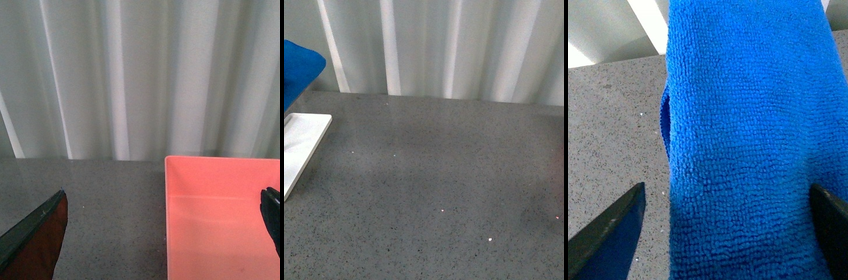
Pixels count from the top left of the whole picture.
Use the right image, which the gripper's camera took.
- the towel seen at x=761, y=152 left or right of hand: Right
